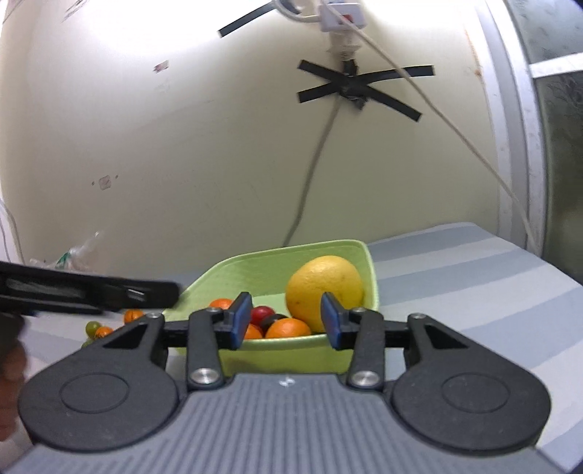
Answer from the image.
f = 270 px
Which of point <344, 193> and the green grape at <93, 327> is at the greater distance from the camera?
point <344, 193>
Could you work out the distance between the light green basket at <255, 270> and the green grape at <93, 327>?
22.9 cm
Judging from the image, how far is point <492, 218> from point <352, 391>?
49.9 cm
The light green basket at <255, 270> and point <393, 138>: which one is nearer to the camera?
the light green basket at <255, 270>
